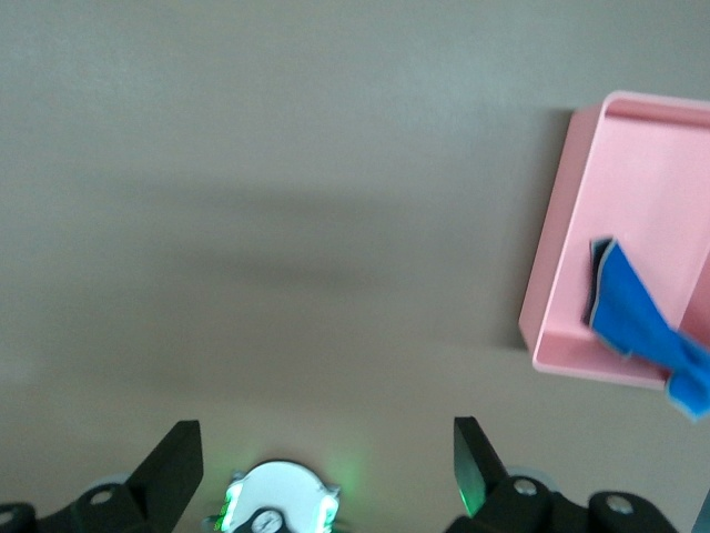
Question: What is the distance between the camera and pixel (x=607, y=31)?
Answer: 19.9 inches

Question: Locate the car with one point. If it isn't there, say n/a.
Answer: n/a

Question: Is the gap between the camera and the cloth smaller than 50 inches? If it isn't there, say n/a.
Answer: yes

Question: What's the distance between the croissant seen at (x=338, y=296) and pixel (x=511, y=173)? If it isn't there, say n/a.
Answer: n/a

